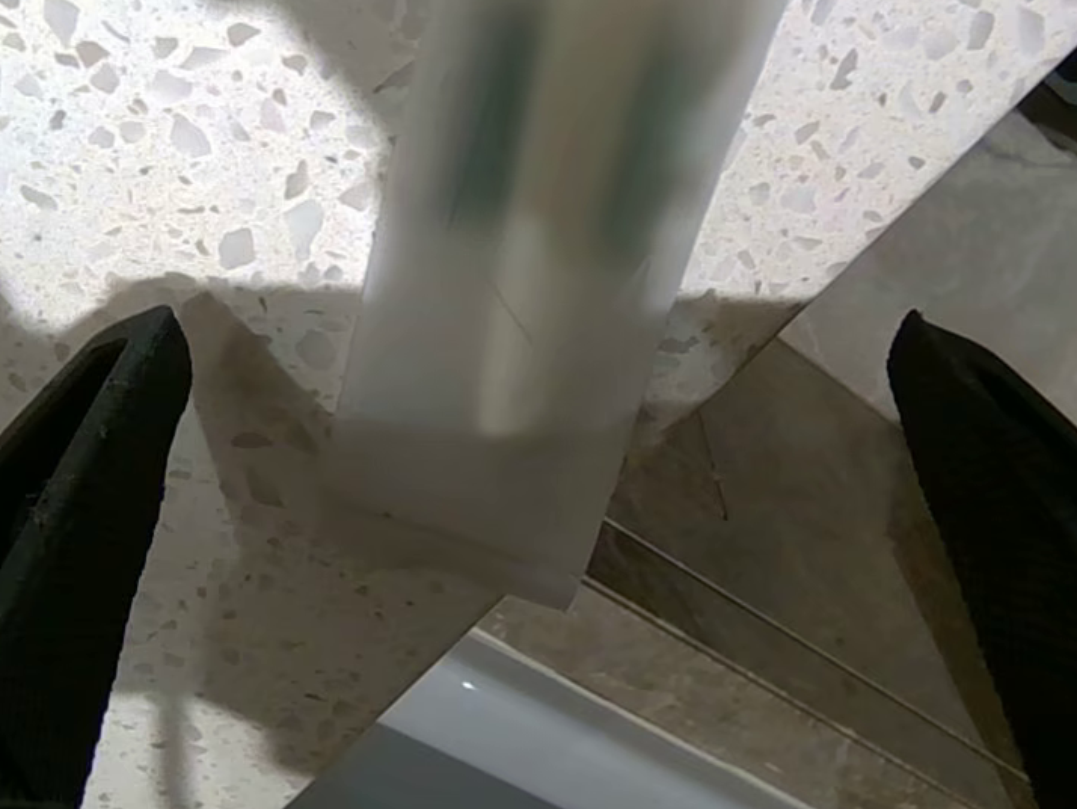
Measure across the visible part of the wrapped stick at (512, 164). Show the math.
Physical size ≈ 3.9 cm
Edge pixels: (401, 122), (697, 234)
Apparent size = √((697 − 401)² + (234 − 122)²) = 316 px
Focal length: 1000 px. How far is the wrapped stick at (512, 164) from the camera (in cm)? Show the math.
Depth = focal length × physical size / apparent size = 1000 × 3.9 / 316 = 12.3 cm
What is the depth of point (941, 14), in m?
0.109
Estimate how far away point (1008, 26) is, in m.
0.109
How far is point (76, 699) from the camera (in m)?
0.090
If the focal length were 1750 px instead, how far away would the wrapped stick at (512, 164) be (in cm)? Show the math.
Depth = focal length × physical size / apparent size = 1750 × 3.9 / 316 = 21.6 cm
